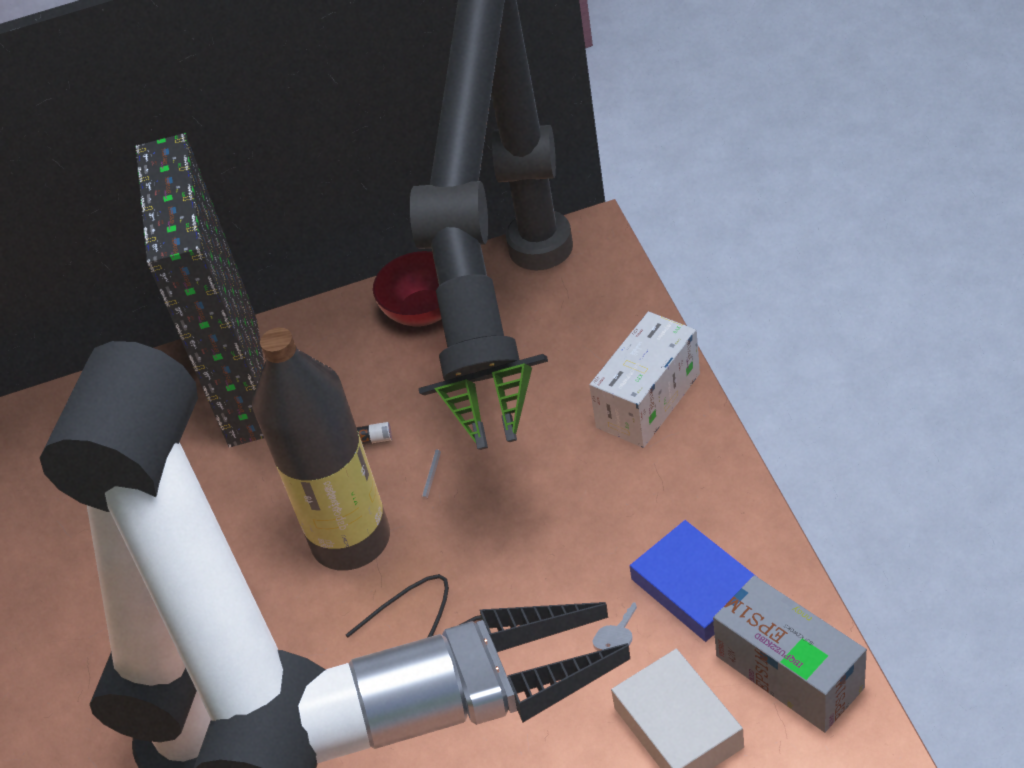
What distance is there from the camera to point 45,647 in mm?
1610

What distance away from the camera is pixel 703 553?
153.8 centimetres

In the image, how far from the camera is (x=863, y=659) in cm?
139.9

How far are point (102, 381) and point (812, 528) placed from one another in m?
1.49

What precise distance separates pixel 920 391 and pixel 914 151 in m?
0.60

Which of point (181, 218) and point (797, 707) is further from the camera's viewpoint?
point (181, 218)

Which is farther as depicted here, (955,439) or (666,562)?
(955,439)

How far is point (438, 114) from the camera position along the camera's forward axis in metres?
1.88

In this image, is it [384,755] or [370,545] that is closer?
[384,755]

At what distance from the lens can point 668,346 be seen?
1.67 m

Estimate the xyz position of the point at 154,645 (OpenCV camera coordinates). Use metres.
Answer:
(-0.302, 0.221, 1.300)

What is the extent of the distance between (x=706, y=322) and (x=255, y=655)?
167.3 centimetres

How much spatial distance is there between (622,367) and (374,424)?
28.9 centimetres

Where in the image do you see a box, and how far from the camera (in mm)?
(677, 715), 1411 mm

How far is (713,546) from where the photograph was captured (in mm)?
1542

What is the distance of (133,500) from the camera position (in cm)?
108.6

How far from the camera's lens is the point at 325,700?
1123mm

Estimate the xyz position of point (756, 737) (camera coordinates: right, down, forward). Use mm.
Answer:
(227, 328, 1426)
